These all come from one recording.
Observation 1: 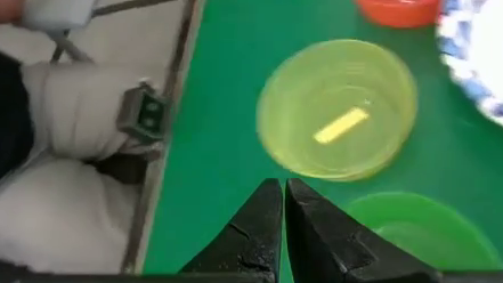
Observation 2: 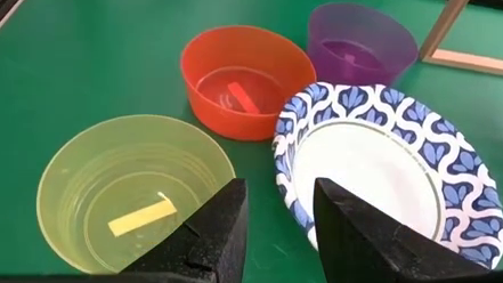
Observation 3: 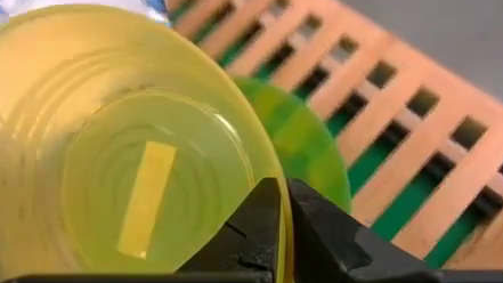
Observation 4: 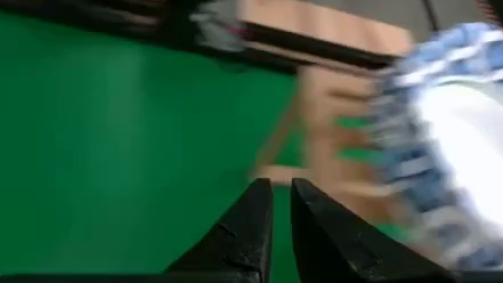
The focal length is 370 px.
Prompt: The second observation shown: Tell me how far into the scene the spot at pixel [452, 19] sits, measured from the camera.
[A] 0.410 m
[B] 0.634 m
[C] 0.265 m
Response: A

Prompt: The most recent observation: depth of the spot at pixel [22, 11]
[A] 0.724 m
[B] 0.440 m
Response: B

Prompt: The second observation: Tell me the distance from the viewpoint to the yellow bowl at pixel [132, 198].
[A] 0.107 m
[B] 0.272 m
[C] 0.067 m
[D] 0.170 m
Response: B

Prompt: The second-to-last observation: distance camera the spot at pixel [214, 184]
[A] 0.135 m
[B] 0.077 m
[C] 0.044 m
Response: A

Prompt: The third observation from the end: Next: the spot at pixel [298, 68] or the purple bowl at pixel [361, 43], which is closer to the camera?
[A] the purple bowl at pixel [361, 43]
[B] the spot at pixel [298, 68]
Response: B

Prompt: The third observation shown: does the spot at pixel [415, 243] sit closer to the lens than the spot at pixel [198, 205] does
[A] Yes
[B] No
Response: B

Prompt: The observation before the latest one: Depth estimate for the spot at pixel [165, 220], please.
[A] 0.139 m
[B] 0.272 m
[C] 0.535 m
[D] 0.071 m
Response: A

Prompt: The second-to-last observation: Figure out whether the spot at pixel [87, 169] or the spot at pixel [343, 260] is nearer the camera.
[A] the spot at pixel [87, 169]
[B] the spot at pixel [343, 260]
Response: B

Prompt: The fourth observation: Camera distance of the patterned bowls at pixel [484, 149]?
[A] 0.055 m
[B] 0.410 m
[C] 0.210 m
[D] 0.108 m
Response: C

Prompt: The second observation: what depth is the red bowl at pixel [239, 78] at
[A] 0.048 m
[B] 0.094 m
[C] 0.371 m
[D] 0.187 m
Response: C

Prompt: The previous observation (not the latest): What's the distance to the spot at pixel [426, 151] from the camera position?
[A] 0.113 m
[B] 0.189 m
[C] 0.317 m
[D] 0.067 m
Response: B

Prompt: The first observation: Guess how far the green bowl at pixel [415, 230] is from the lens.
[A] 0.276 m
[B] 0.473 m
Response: A

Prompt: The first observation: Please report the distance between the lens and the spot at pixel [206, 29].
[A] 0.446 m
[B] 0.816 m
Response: A

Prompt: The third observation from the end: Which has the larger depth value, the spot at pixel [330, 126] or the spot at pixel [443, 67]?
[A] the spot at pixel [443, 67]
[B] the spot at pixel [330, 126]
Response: A

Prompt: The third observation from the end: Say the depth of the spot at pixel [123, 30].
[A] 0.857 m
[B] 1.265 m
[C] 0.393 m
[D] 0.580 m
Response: C

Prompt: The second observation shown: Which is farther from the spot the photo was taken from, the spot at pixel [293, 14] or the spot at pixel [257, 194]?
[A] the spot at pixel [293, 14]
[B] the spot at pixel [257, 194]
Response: A

